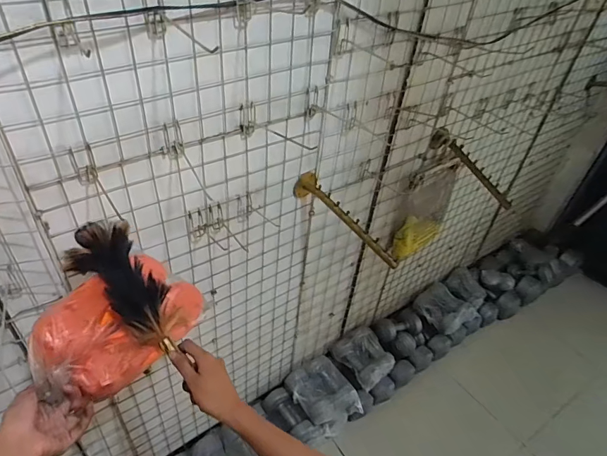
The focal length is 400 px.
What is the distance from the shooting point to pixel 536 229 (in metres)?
2.17

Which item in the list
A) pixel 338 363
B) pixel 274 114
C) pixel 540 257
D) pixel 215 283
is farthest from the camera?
pixel 540 257

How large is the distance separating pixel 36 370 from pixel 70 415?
76 mm

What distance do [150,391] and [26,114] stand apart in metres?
0.80

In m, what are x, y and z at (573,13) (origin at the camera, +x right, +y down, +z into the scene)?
(0.794, -0.636, 1.272)

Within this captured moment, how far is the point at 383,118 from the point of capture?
3.338 ft

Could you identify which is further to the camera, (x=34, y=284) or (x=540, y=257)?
(x=540, y=257)

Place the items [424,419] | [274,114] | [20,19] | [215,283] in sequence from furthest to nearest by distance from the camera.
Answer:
[424,419]
[215,283]
[274,114]
[20,19]

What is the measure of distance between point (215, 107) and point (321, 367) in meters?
1.14

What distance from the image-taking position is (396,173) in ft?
3.94

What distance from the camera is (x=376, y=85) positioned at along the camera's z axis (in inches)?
36.95

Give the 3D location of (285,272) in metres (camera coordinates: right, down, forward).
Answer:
(-0.053, 0.128, 1.150)

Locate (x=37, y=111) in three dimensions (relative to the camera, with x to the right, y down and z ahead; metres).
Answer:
(-0.376, -0.165, 0.534)

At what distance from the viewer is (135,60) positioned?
0.58m

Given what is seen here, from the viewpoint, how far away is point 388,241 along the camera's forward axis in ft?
4.54

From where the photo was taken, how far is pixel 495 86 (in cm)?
128.7

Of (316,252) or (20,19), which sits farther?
(316,252)

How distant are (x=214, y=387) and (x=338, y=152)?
0.65 m

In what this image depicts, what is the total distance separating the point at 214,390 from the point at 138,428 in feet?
2.61

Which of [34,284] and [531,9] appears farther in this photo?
[531,9]

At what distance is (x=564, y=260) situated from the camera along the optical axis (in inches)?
88.08

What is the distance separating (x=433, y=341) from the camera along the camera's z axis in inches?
69.54

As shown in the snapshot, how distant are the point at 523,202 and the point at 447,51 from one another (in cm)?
131.1
